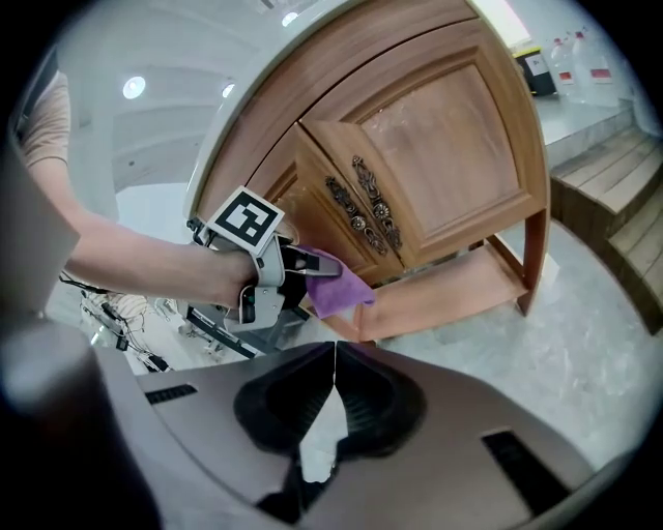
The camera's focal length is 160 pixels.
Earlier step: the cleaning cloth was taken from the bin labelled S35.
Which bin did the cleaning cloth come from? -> Bin S35
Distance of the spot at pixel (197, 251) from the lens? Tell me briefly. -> Depth: 14.1 cm.
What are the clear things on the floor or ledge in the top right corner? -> Plastic bottles
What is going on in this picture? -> A person's arm is working a hand-held gripper with a square marker on it, holding a purple cloth against a piece of wooden furniture, seen from the camera of another gripper.
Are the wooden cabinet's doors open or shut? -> The cabinet doors are shut.
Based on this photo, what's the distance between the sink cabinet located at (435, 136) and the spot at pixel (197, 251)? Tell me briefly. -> Somewhere around 30.8 cm.
